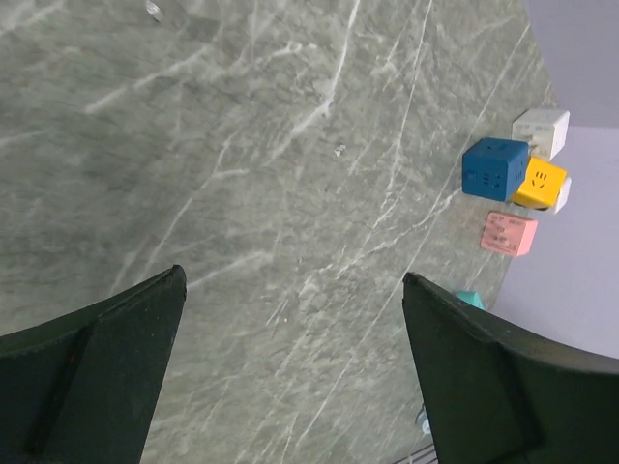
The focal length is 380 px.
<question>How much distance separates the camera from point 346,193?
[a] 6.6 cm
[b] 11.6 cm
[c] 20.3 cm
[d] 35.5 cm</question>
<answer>d</answer>
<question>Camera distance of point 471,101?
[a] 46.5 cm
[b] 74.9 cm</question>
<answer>a</answer>
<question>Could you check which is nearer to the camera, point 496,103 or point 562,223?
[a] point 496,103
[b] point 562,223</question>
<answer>a</answer>
